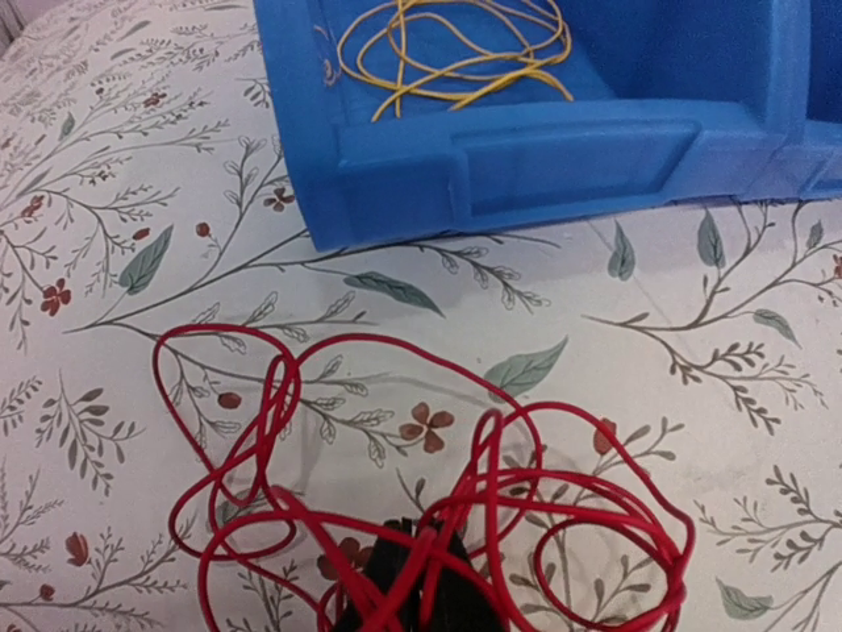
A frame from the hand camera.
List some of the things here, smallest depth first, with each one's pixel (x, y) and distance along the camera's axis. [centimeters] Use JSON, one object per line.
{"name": "blue plastic bin", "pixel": [684, 99], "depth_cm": 13.6}
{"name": "yellow wire", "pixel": [413, 77], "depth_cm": 18.5}

